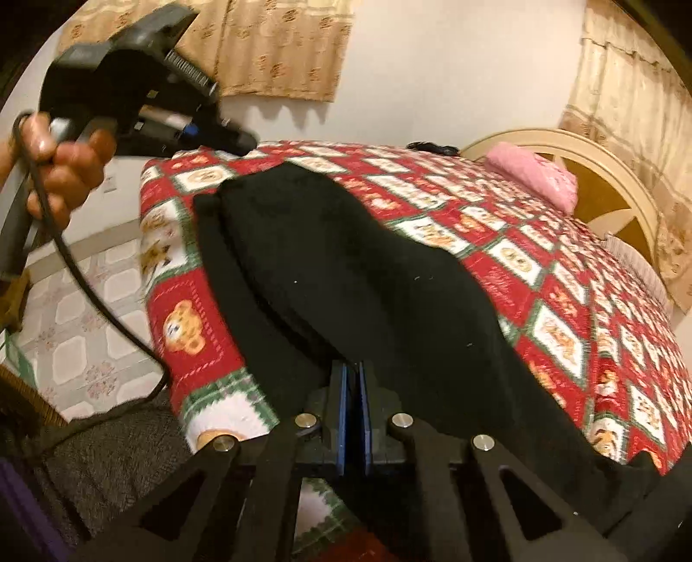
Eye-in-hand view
[request] Now find how far the spot at pixel 178,147 is from the spot at pixel 193,225.
[a] 79 mm [b] 264 mm [c] 144 mm
[reply] a
[request] Can you tell me which is farther away, the spot at pixel 168,184 or the spot at pixel 529,239?
[a] the spot at pixel 168,184 [b] the spot at pixel 529,239
[reply] b
[request] Depth of the spot at pixel 269,132 from the viewer?
[a] 1785 mm [b] 1211 mm
[reply] b
[request] Is it more than 600 mm from the camera to the spot at pixel 479,217?
[a] Yes [b] No
[reply] b
